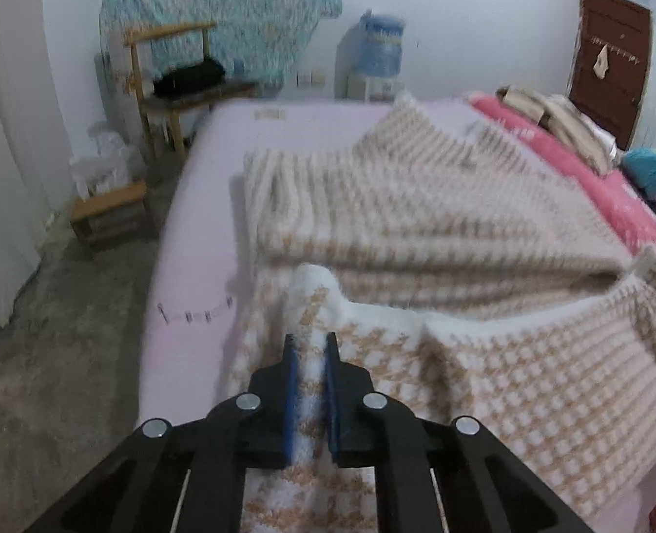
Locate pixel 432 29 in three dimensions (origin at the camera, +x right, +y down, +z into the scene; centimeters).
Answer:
(66.6, -142.8, 131.3)

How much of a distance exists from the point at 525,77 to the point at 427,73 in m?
0.99

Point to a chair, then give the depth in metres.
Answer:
(195, 97), 0.878 metres

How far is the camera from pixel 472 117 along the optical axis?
55.6cm

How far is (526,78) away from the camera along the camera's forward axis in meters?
1.63

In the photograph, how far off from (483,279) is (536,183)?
0.741 ft

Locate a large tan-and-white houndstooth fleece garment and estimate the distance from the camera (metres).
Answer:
(426, 217), 0.227 metres

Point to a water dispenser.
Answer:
(380,56)

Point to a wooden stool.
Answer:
[108,211]

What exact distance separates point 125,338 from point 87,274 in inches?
14.14

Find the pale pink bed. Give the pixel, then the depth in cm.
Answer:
[202, 245], 23.7 cm

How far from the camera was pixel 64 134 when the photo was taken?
852 mm

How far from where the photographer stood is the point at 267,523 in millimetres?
75

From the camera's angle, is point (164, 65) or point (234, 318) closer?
point (234, 318)

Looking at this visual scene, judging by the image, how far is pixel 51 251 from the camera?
2.829 feet

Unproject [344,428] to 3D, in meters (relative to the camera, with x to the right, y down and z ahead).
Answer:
(0.005, 0.043, 0.071)

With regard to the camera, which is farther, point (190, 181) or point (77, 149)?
point (77, 149)

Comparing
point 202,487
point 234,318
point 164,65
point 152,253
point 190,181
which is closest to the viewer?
point 202,487

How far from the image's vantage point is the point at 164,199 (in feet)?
3.69

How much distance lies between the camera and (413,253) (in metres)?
0.20

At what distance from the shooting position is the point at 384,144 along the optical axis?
13.25 inches

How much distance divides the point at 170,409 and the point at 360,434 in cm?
12.9
